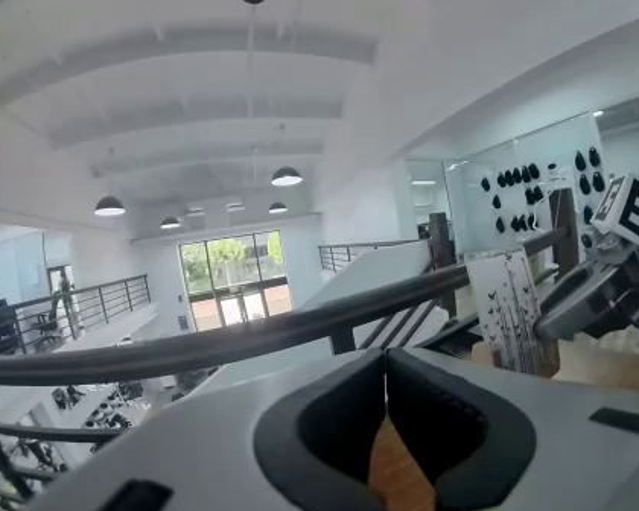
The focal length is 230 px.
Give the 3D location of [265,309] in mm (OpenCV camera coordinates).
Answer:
(-1626, 1596, 6960)

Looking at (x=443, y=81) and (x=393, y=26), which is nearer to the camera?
(x=443, y=81)

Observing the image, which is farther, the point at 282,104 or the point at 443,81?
the point at 282,104

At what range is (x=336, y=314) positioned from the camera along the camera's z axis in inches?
22.62

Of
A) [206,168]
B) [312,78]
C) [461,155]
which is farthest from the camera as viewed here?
[206,168]

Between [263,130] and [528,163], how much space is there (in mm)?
4973

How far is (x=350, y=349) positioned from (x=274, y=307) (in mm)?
6661

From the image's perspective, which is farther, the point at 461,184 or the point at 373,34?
the point at 461,184

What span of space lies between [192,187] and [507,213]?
7.09 meters

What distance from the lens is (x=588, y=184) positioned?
158.3 centimetres

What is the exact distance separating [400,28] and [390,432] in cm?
367.8

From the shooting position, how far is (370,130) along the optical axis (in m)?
3.24

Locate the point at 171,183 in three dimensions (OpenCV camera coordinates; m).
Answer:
(-3.837, -1.725, 5.502)

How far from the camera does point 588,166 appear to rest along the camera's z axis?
1.52m

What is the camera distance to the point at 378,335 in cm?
220.2

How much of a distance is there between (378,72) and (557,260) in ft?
10.89

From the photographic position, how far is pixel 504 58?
1.05 meters

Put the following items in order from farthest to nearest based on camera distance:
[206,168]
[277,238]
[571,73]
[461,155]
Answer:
[277,238], [206,168], [461,155], [571,73]

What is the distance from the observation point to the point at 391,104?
8.534 ft

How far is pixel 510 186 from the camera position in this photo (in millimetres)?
2779

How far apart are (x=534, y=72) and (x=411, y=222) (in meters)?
2.68

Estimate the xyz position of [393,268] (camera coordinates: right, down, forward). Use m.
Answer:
(0.757, 0.143, 2.298)

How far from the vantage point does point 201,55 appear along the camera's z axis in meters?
2.38
